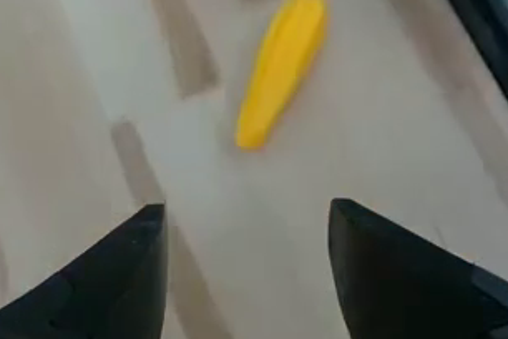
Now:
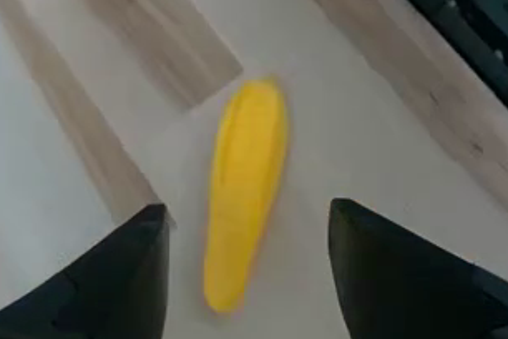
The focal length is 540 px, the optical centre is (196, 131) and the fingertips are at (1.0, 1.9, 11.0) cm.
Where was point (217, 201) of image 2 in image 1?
[264, 65]
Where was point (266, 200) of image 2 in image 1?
[299, 75]
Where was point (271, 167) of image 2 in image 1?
[306, 55]
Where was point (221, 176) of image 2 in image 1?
[269, 54]
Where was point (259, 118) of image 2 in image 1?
[304, 20]
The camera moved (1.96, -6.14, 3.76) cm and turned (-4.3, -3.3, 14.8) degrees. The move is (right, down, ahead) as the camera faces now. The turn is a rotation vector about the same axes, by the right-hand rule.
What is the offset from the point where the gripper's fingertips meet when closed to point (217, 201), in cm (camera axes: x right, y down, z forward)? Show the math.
In image 1: (264, 65)
Lens distortion: small
With the camera's turn undone = (264, 65) rotated by (4.3, 3.3, -14.8) degrees = (272, 3)
Parallax in y = 3 - 201 = -198 px
Pixels from centre = 3 - 131 = -128 px
Depth = (focal length × move down - pixels from centre × move ahead) / parallax = (540 × (-6.14) - (-128) × 3.76) / (-198) = (-3315.6 - (-481.28)) / (-198) = -2834.32 / (-198) = 14.3 cm
Right of the camera = (x - centre x) × depth / focal length = (217 - 196) × 14.3 / 540 = 0.6 cm
Down from the camera = (y - centre y) × depth / focal length = (201 - 131) × 14.3 / 540 = 1.9 cm
From the fingertips = (right, down, depth) - fingertips = (0.6, 1.9, 14.3) - (1.0, 1.9, 11.0) = (-0.4, 0.0, 3.3) cm
Would closing now pinch that exact spot? no
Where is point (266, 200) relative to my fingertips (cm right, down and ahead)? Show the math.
In image 1: (299, 75)
Lens distortion: small
With the camera's turn undone = (299, 75) rotated by (4.3, 3.3, -14.8) degrees = (309, 4)
Parallax in y = 4 - 200 = -196 px
Pixels from centre = 4 - 131 = -127 px
Depth = (focal length × move down - pixels from centre × move ahead) / parallax = (540 × (-6.14) - (-127) × 3.76) / (-196) = (-3315.6 - (-477.52)) / (-196) = -2838.08 / (-196) = 14.5 cm
Right of the camera = (x - centre x) × depth / focal length = (266 - 196) × 14.5 / 540 = 1.9 cm
Down from the camera = (y - centre y) × depth / focal length = (200 - 131) × 14.5 / 540 = 1.9 cm
From the fingertips = (right, down, depth) - fingertips = (1.9, 1.9, 14.5) - (1.0, 1.9, 11.0) = (0.9, 0.0, 3.5) cm
Would closing now pinch that exact spot? no
